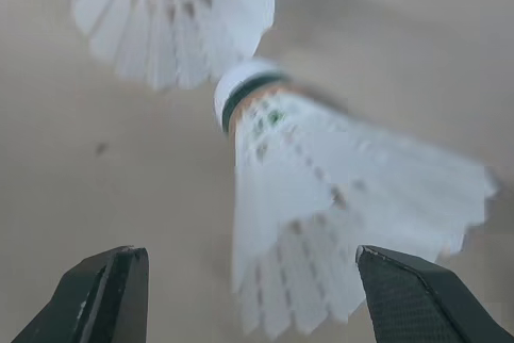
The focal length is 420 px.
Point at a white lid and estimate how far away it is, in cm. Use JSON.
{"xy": [258, 67], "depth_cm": 14.5}
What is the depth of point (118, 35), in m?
0.164
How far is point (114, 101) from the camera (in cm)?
15.2
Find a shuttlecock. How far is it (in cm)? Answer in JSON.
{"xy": [172, 22], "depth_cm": 16.6}
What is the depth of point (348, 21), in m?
0.159
